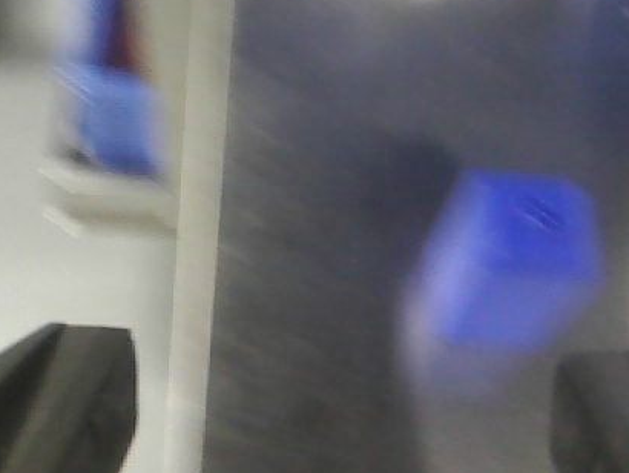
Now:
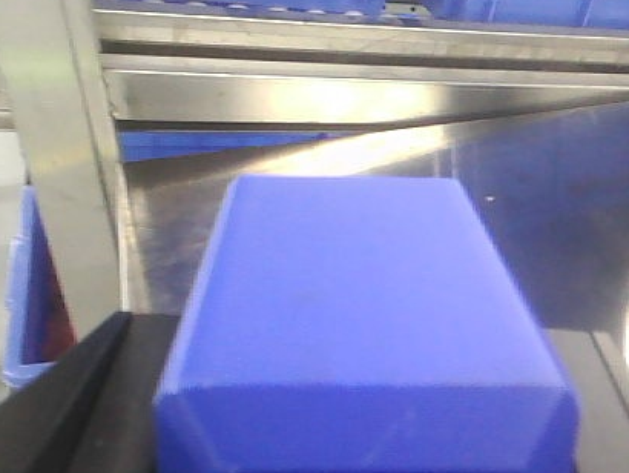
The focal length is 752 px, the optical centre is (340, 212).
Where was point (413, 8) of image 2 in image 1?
out of view
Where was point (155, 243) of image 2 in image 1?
[240, 1]
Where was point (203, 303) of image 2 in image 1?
moved
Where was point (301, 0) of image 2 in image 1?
out of view
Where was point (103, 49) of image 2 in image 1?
out of view
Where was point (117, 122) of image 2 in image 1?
out of view
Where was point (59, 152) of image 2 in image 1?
out of view
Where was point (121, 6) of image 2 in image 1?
out of view
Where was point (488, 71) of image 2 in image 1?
out of view
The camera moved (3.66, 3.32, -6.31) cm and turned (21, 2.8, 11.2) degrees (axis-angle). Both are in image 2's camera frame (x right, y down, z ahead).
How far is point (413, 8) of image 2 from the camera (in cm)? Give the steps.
In image 1: out of view, so can't triangulate
Estimated depth: about 71.2 cm
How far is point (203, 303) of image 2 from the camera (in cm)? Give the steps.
In image 1: it moved, so can't triangulate
Estimated depth: about 8.7 cm
